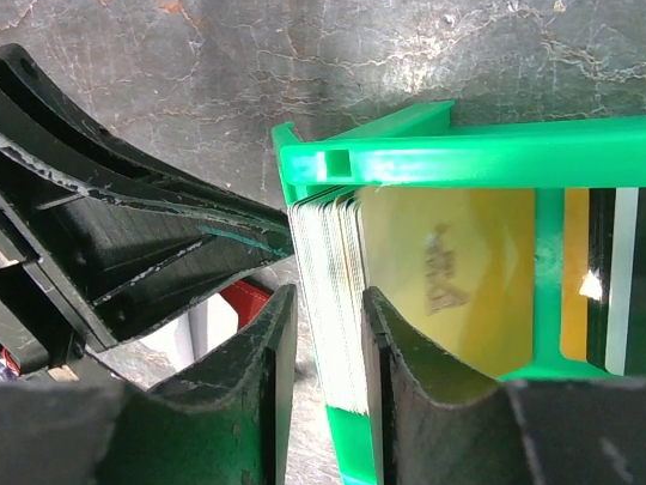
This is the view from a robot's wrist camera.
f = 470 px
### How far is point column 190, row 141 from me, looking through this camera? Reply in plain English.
Its depth is about 9.8 inches.

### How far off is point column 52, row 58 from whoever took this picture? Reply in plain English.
It's about 11.1 inches away.

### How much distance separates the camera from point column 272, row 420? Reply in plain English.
Its depth is about 3.4 inches.

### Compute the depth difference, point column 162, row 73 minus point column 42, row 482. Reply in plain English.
Just about 8.3 inches.

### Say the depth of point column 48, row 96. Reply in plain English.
Maybe 6.3 inches.

